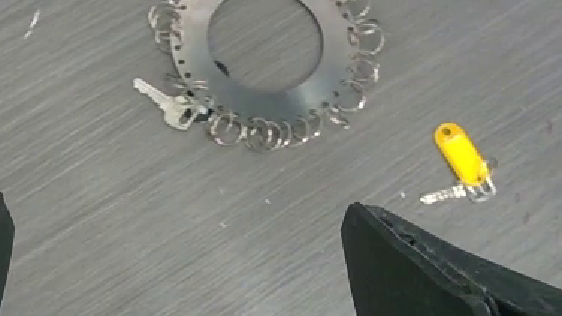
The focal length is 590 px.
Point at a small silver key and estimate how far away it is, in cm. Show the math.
Position in the image: (181, 110)
Endpoints: (136, 90), (195, 120)
Size in pixels = sqrt((195 - 136)^2 + (120 - 90)^2) = 66 px
Real size ≈ 4.7 cm
Distance = focal length * real size / size in pixels = 590 * 4.7 / 66 = 42.0 cm
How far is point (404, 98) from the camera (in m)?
0.43
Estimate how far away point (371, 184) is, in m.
0.41
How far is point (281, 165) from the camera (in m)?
0.41
